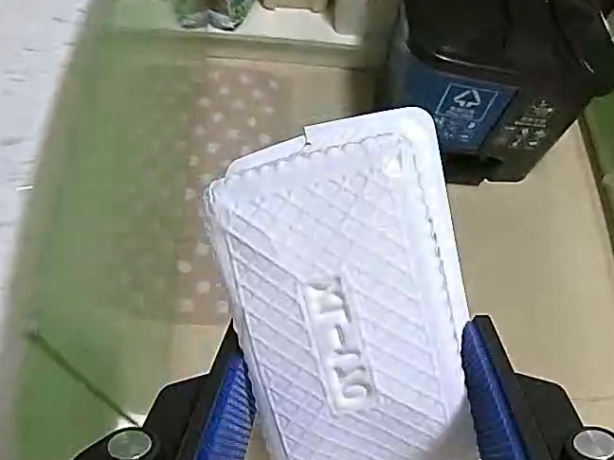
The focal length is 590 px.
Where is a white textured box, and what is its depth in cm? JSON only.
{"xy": [332, 236], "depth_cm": 10.0}
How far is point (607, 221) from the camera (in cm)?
125.3
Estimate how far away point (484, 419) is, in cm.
9.4
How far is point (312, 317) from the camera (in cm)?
9.9
